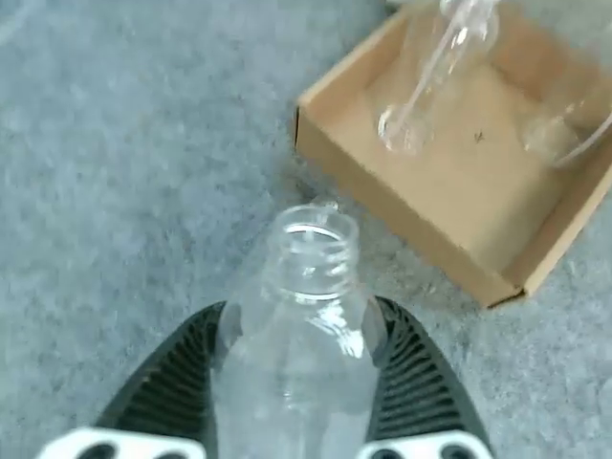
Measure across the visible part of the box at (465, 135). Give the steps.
True size ≈ 15.9 cm
Edge pixels: (389, 226), (552, 35)
Apparent size = √((552 - 389)² + (226 - 35)²) = 251 px
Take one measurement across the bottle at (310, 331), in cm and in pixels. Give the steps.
True size ≈ 4.5 cm
Edge pixels: (217, 331), (386, 331)
Apparent size = 386 - 217 = 169 px
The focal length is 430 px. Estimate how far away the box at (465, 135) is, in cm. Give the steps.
Depth = focal length × true size / apparent size = 430 × 15.9 / 251 = 27.2 cm
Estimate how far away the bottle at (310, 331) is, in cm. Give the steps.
Depth = focal length × true size / apparent size = 430 × 4.5 / 169 = 11.4 cm
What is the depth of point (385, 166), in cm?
26.9
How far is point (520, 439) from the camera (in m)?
0.216
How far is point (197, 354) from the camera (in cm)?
10.2
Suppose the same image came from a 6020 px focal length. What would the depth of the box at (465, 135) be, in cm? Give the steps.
Depth = focal length × true size / apparent size = 6020 × 15.9 / 251 = 381.3 cm
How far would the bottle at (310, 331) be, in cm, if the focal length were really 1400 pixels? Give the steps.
Depth = focal length × true size / apparent size = 1400 × 4.5 / 169 = 37.3 cm
